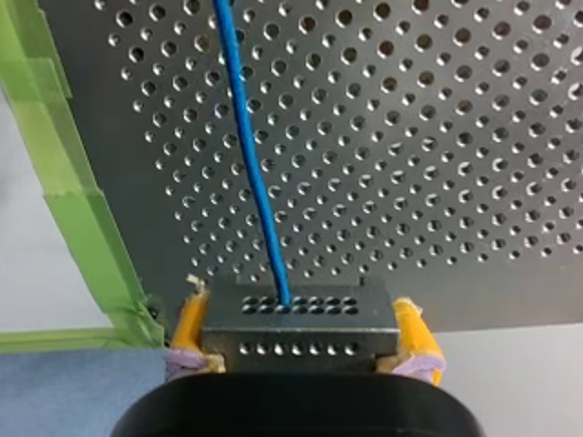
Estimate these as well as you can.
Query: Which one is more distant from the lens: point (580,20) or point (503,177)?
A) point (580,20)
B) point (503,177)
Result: B
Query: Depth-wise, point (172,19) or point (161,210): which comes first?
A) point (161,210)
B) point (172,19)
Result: B
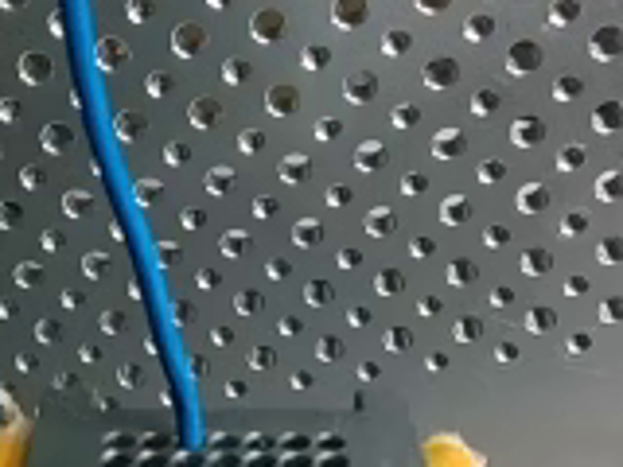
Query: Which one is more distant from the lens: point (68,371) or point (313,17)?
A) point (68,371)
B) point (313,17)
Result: A
